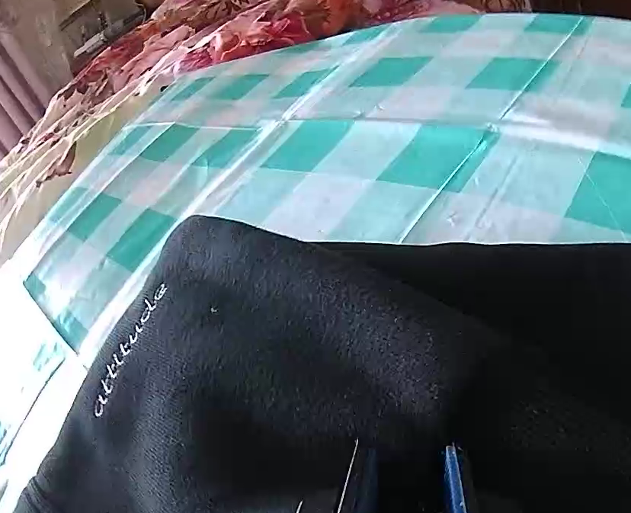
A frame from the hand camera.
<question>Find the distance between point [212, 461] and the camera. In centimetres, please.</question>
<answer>13.7 cm</answer>
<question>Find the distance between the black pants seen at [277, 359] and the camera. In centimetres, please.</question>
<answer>14.9 cm</answer>
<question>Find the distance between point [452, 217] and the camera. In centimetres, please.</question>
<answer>22.7 cm</answer>
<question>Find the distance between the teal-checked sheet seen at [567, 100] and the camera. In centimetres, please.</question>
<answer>26.1 cm</answer>
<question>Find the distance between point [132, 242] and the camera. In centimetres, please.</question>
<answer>38.7 cm</answer>
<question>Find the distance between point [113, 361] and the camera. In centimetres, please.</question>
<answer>19.9 cm</answer>
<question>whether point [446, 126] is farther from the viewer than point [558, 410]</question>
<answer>yes</answer>
